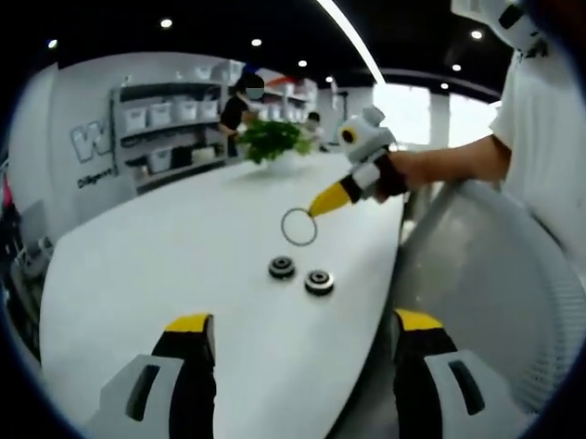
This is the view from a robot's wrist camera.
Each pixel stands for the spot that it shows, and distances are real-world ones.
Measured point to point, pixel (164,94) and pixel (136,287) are 263.6 centimeters apart.
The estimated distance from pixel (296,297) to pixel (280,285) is 3.5 centimeters.
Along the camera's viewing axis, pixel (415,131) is 389.2 centimeters out.
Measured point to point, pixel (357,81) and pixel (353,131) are 561.3 centimeters apart.
